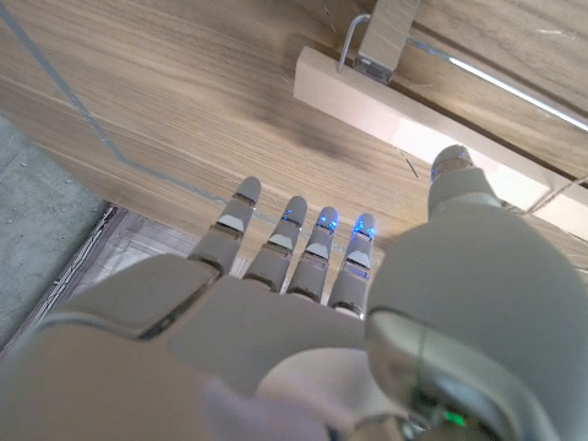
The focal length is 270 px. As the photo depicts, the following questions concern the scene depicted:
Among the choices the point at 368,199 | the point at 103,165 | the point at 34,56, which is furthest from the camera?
the point at 103,165

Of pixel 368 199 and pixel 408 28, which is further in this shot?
pixel 368 199

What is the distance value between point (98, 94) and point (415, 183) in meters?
0.34

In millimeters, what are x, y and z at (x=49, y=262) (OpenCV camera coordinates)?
(-532, 88, 666)

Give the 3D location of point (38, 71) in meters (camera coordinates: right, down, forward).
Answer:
(-0.268, -0.146, 0.329)

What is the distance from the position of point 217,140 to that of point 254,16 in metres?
0.14

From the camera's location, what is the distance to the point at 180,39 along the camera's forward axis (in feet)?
0.68

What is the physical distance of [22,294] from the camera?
637mm

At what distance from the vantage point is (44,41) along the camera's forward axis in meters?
0.28

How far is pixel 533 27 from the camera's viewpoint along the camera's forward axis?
11.2 cm

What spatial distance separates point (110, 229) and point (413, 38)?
73.3 cm

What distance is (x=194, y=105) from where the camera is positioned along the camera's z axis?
0.26 metres

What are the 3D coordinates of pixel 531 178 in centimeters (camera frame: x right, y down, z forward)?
(14.7, -2.4, 15.3)

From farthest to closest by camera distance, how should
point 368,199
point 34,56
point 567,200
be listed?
point 34,56, point 368,199, point 567,200

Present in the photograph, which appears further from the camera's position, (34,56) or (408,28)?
(34,56)

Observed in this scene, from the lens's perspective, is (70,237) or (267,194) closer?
(267,194)

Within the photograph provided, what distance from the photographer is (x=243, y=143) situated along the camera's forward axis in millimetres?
279

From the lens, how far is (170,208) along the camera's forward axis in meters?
0.55

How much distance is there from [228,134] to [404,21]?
18.8 centimetres

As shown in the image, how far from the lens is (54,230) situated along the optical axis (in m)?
0.65

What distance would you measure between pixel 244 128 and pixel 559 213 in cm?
25.1

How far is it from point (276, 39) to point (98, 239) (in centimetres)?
67.2

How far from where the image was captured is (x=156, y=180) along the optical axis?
457mm
